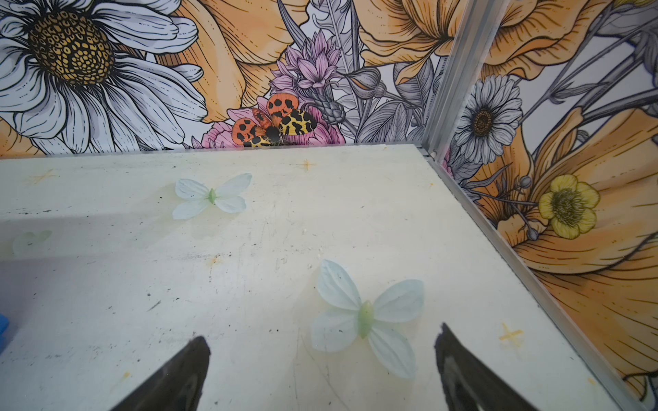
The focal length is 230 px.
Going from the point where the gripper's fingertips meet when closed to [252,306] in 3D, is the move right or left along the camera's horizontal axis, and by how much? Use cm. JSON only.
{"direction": "left", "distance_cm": 6.3}

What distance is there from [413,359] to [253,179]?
0.28m

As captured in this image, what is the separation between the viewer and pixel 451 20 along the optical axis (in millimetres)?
347

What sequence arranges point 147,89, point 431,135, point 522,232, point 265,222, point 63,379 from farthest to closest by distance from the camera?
point 431,135 → point 147,89 → point 522,232 → point 265,222 → point 63,379

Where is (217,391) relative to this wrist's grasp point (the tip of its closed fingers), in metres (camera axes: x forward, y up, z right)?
(0.071, -0.068, -0.075)

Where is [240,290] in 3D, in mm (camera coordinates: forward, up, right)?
(219, -67, -78)

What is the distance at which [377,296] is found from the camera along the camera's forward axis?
0.22 metres

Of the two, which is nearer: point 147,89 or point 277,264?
point 277,264

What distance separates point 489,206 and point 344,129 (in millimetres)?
274

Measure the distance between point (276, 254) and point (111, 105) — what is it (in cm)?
36.9

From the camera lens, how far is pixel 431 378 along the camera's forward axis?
0.574 ft

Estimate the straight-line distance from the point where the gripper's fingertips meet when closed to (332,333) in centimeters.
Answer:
11.0

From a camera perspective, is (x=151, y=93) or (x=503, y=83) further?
(x=151, y=93)

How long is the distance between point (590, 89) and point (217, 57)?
0.45m

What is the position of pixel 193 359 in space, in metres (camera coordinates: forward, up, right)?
(0.082, -0.048, -0.047)

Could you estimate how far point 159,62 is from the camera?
0.34 metres

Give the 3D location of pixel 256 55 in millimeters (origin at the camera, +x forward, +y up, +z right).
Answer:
(345, 226, -99)

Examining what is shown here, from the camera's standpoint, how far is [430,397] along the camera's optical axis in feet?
0.55

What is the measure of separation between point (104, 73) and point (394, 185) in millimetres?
452

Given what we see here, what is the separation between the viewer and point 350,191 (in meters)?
0.33

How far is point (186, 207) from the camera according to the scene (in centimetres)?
29.5

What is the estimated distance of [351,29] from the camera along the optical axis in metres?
0.34

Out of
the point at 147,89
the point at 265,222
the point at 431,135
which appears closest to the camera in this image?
the point at 265,222

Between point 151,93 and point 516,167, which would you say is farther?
point 151,93

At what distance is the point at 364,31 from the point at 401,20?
2.19 inches

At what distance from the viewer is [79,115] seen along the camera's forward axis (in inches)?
14.44

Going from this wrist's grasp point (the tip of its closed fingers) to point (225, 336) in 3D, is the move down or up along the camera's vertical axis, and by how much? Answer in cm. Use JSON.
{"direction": "down", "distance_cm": 4.3}
